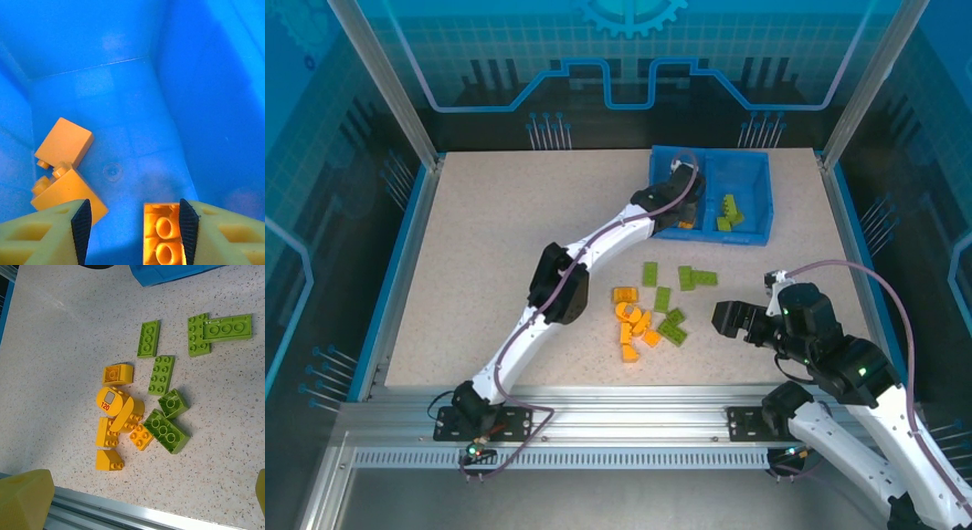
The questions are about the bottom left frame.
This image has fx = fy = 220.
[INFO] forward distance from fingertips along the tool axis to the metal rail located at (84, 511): 18.5 cm
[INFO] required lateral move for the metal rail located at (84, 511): Left
